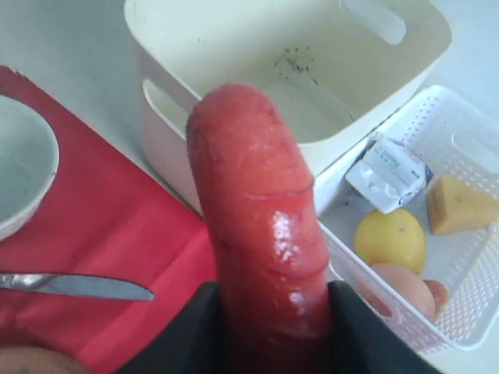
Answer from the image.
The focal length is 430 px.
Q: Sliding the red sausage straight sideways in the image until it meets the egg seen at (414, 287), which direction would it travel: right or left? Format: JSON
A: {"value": "right"}
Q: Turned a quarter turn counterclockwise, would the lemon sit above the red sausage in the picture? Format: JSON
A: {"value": "yes"}
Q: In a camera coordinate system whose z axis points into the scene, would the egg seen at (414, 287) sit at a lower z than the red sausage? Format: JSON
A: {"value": "no"}
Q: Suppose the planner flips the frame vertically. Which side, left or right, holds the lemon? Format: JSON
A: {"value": "right"}
